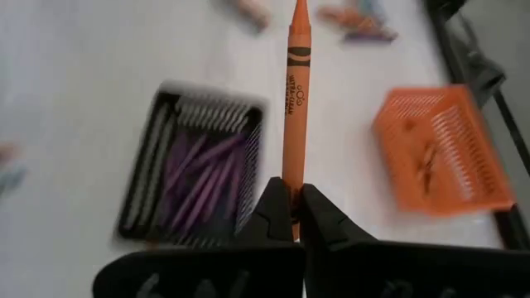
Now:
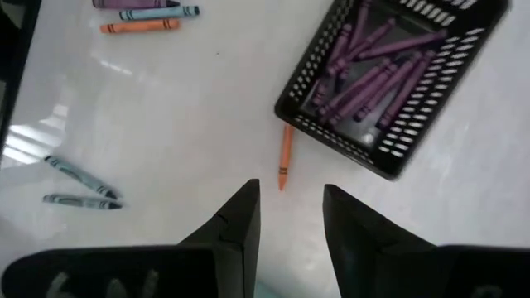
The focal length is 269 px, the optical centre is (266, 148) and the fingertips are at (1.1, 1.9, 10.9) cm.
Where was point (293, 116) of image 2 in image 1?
[141, 238]
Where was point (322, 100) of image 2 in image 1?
[164, 220]
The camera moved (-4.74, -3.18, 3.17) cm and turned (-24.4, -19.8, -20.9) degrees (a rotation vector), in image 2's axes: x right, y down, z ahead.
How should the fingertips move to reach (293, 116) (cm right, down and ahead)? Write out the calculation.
Match in image 1: (141, 238)
Lens distortion: small
With the camera's turn undone = (141, 238) rotated by (24.4, 19.8, 20.9) degrees = (242, 90)
Shift in x = 242 − 293 = -51 px
Pixels from centre = 242 − 266 = -24 px
Depth = (focal length × move right − pixels from centre × move ahead) ÷ shift = (269 × (-4.74) − (-24) × 3.17) ÷ (-51) = (-1275.06 − (-76.08)) ÷ (-51) = -1198.98 ÷ (-51) = 23.5 cm
Right of the camera = (x − centre x) × depth ÷ focal length = (293 − 266) × 23.5 ÷ 269 = 2.4 cm
Down from the camera = (y − centre y) × depth ÷ focal length = (116 − 148) × 23.5 ÷ 269 = -2.8 cm
Offset = (right, down, depth) − fingertips = (2.4, -2.8, 23.5) − (1.1, 1.9, 10.9) = (1.3, -4.7, 12.6) cm
Between the fingers? no
